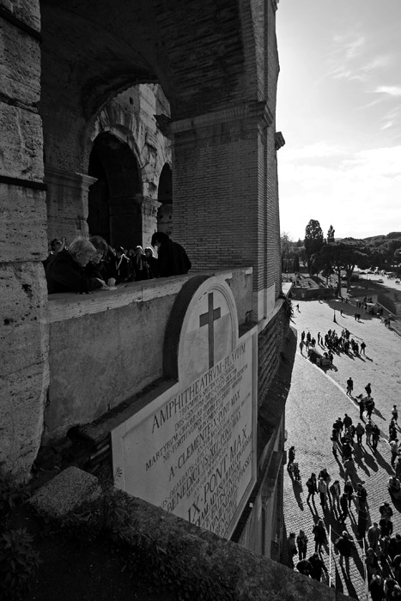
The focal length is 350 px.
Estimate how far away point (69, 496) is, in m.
1.867
